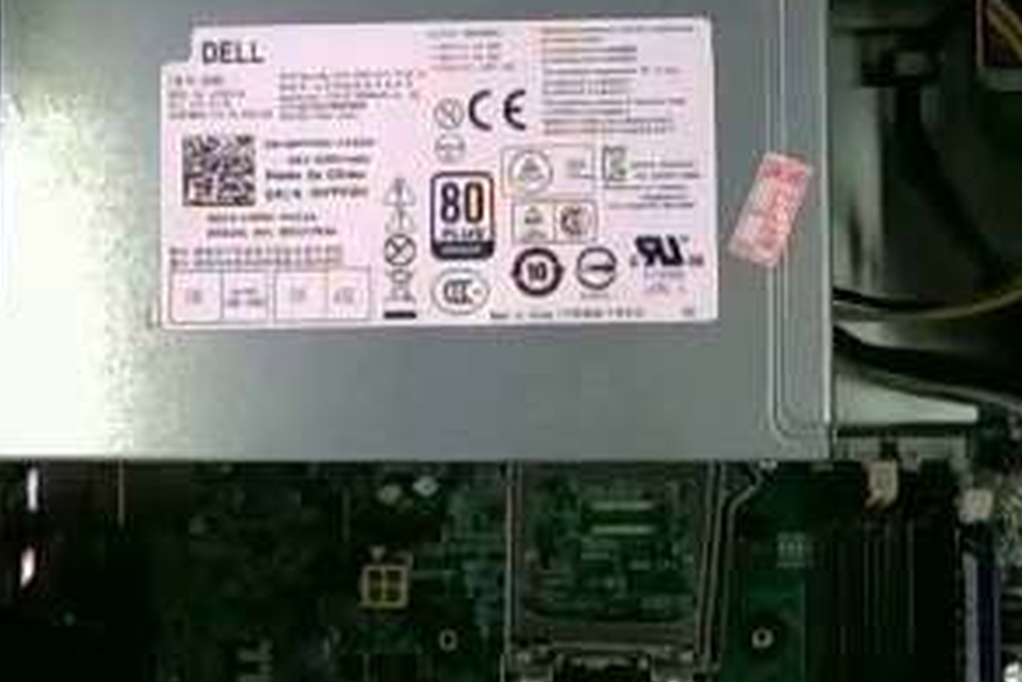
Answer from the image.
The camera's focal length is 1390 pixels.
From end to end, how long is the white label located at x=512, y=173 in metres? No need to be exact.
roughly 0.08 meters
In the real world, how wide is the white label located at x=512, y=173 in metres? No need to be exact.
roughly 0.04 meters
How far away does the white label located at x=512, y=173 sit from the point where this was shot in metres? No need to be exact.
roughly 0.19 meters
